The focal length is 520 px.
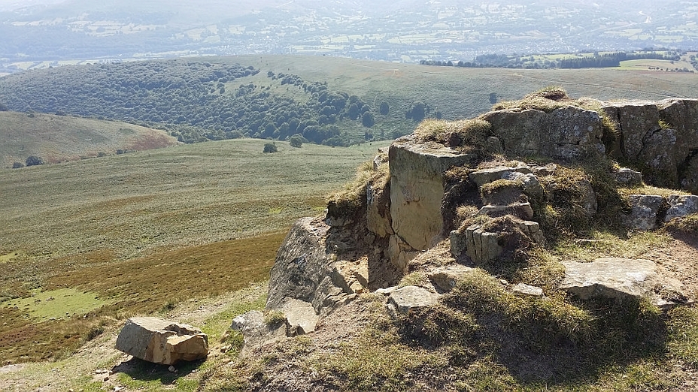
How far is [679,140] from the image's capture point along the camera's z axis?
16250 millimetres

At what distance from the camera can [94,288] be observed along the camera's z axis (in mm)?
41500

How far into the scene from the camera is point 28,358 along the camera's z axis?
26484 millimetres

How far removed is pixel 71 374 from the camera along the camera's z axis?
67.6 feet

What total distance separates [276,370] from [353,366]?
162 cm

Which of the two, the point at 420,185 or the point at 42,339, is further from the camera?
the point at 42,339

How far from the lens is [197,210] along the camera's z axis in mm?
79812

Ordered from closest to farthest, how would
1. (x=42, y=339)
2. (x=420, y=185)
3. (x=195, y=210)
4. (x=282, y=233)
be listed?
1. (x=420, y=185)
2. (x=42, y=339)
3. (x=282, y=233)
4. (x=195, y=210)

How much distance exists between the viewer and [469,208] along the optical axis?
45.0 ft

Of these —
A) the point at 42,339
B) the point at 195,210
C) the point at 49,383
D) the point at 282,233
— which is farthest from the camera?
the point at 195,210

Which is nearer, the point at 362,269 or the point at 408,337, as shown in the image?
the point at 408,337

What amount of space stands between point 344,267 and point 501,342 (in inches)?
326

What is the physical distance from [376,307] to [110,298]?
105ft

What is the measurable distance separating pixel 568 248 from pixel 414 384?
528 cm

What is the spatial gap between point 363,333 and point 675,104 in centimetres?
1276

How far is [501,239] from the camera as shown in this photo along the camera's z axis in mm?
11914

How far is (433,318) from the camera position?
1066 centimetres

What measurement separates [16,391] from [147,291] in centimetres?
1772

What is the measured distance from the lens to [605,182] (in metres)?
14.2

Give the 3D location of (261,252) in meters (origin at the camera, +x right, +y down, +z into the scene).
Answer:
(-7.44, 4.82, 44.16)

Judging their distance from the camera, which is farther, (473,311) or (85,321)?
(85,321)

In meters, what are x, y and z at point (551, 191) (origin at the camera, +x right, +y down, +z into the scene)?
(5.31, -0.13, 13.62)

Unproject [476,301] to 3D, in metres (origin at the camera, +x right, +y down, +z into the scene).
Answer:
(2.63, 2.18, 10.73)
